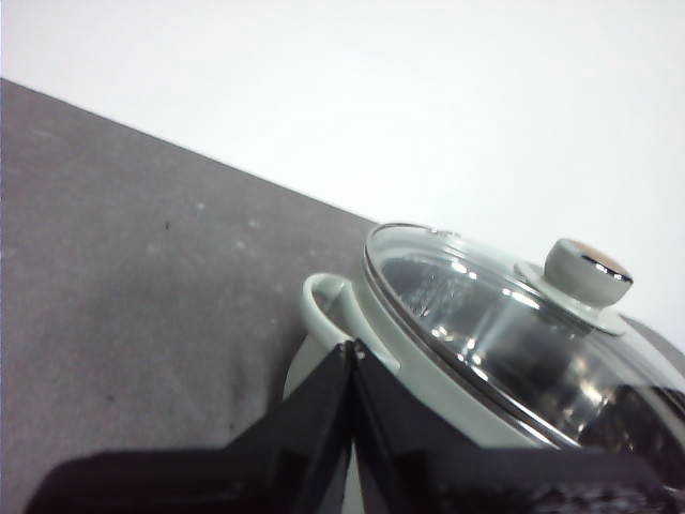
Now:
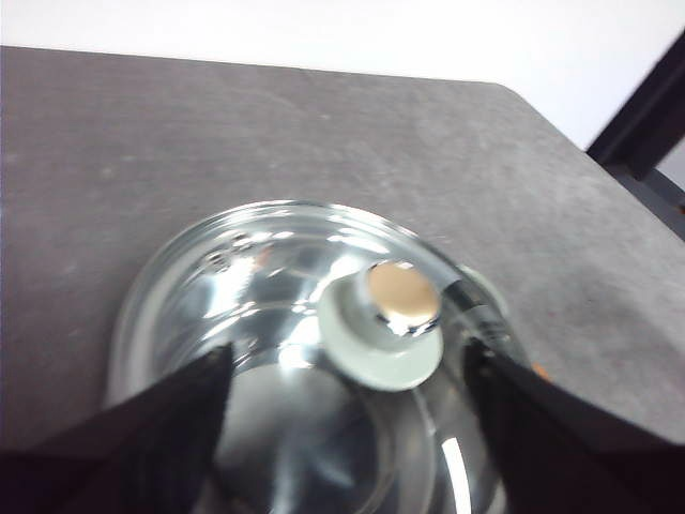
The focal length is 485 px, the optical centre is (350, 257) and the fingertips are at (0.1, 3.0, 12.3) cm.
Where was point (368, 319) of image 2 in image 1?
[577, 257]
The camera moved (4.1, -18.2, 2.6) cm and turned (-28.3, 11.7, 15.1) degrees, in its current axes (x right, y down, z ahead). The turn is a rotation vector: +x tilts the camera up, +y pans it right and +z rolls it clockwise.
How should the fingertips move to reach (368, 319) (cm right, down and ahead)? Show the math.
Same point in image 1: (577, 257)
Lens distortion: small
With the camera's turn undone = (577, 257) rotated by (28.3, -11.7, -15.1) degrees = (449, -47)
Disparity in y = -47 − 319 = -366 px
Pixels from centre = -47 − 257 = -304 px
Depth = (focal length × move down − pixels from centre × move ahead) ÷ disparity = (485 × (-18.2) − (-304) × 2.6) ÷ (-366) = (-8827 − (-790.4)) ÷ (-366) = -8036.6 ÷ (-366) = 22.0 cm
Right of the camera = (x − centre x) × depth ÷ focal length = (368 − 350) × 22.0 ÷ 485 = 0.8 cm
Down from the camera = (y − centre y) × depth ÷ focal length = (319 − 257) × 22.0 ÷ 485 = 2.8 cm
Offset = (right, down, depth) − fingertips = (0.8, 2.8, 22.0) − (0.1, 3.0, 12.3) = (0.7, -0.2, 9.7) cm
Between the fingers? no
